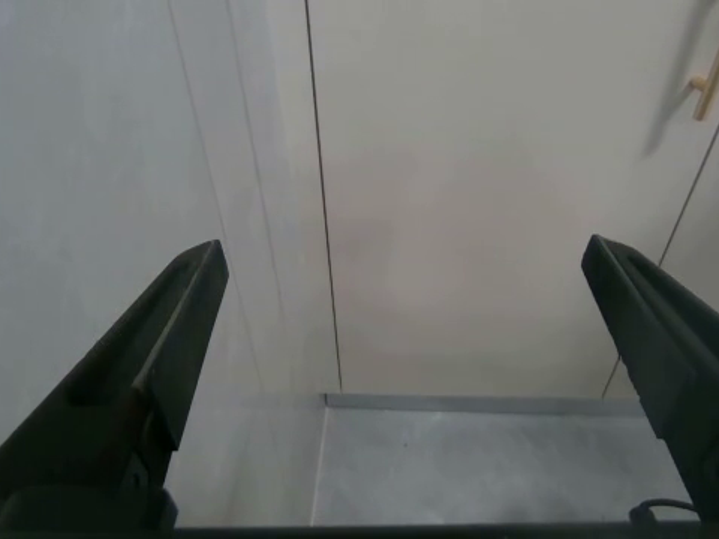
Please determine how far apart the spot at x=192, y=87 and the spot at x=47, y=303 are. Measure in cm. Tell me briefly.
Roughly 14.6 cm in a straight line.
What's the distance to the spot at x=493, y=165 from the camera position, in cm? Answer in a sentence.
The spot at x=493, y=165 sits about 49.4 cm away.
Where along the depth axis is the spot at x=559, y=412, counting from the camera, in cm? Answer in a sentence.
The spot at x=559, y=412 sits about 80.2 cm away.
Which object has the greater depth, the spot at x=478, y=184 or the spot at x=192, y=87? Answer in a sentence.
That would be the spot at x=478, y=184.
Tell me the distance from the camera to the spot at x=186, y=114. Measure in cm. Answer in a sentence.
It's 25.2 cm away.
